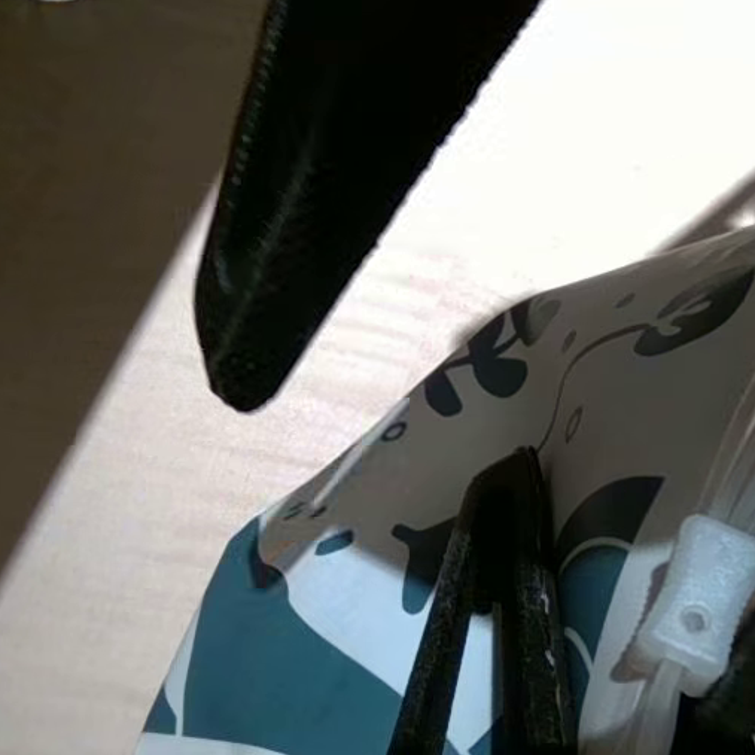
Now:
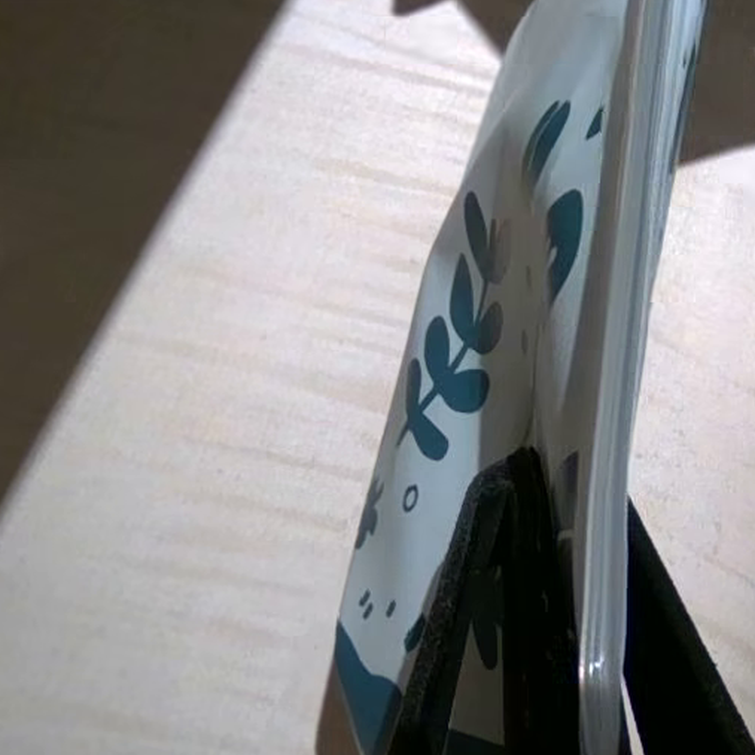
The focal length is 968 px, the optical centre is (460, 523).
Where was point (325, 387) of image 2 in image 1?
[327, 394]
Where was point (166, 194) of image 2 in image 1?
[185, 223]
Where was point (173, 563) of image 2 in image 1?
[189, 556]
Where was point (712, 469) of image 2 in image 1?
hidden
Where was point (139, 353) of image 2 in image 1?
[160, 368]
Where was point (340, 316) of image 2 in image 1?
[342, 329]
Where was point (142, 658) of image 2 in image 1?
[161, 641]
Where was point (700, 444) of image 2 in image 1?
hidden
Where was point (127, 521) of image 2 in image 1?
[149, 519]
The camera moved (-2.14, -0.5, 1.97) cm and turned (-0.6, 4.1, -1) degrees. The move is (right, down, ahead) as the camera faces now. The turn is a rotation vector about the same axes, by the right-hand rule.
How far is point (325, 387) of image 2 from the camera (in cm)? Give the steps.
Same point in image 1: (327, 394)
Lens distortion: small
Corrected for the turn = (327, 394) rotated by (0.6, -4.1, 1) degrees = (258, 379)
Parallax in x = 258 - 325 = -67 px
Pixels from centre = 258 - 460 = -202 px
Depth = (focal length * move right - pixels from centre * move ahead) / parallax = (968 * (-2.14) - (-202) * 1.97) / (-67) = (-2071.52 - (-397.94)) / (-67) = -1673.58 / (-67) = 25.0 cm
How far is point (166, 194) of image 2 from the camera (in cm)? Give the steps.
Same point in image 1: (185, 223)
Lens distortion: small
Corrected for the turn = (185, 223) rotated by (0.6, -4.1, 1) degrees = (113, 199)
Parallax in x = 113 - 166 = -53 px
Pixels from centre = 113 - 460 = -347 px
Depth = (focal length * move right - pixels from centre * move ahead) / parallax = (968 * (-2.14) - (-347) * 1.97) / (-53) = (-2071.52 - (-683.59)) / (-53) = -1387.93 / (-53) = 26.2 cm
